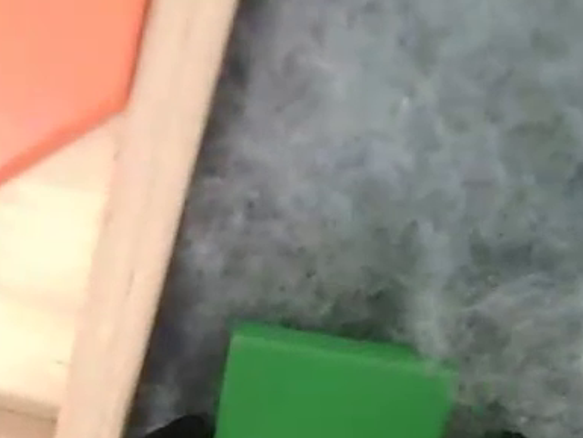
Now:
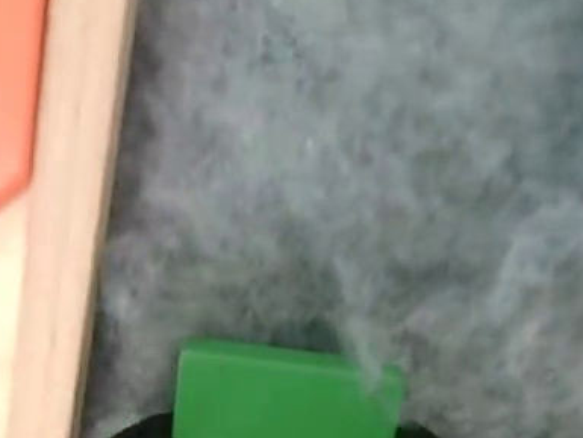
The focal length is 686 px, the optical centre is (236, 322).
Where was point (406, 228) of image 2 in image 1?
[493, 203]
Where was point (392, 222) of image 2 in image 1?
[479, 195]
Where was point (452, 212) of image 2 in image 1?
[542, 192]
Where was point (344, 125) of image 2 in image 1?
[444, 85]
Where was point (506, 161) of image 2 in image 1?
out of view
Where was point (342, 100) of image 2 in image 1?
[446, 59]
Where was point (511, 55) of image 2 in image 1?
out of view
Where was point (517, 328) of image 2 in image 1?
out of view
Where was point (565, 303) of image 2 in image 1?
out of view
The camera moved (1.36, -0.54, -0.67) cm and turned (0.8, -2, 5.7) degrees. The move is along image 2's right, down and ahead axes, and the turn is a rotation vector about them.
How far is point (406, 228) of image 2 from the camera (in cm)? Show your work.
Match in image 1: (493, 203)
Lens distortion: small
Corrected for the turn = (493, 203) rotated by (-0.8, 2, -5.7) degrees = (507, 185)
Disparity in x = 507 - 406 = 101 px
Pixels from centre = 507 - 236 = 271 px
Depth = (focal length * move right - pixels from centre * move ahead) / disparity = (686 * 1.36 - 271 * (-0.67)) / 101 = (932.96 - (-181.57)) / 101 = 1114.53 / 101 = 11.0 cm
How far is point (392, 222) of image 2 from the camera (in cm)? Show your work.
Match in image 1: (479, 195)
Lens distortion: small
Corrected for the turn = (479, 195) rotated by (-0.8, 2, -5.7) degrees = (492, 178)
Disparity in x = 492 - 392 = 100 px
Pixels from centre = 492 - 236 = 256 px
Depth = (focal length * move right - pixels from centre * move ahead) / disparity = (686 * 1.36 - 256 * (-0.67)) / 100 = (932.96 - (-171.52)) / 100 = 1104.48 / 100 = 11.0 cm
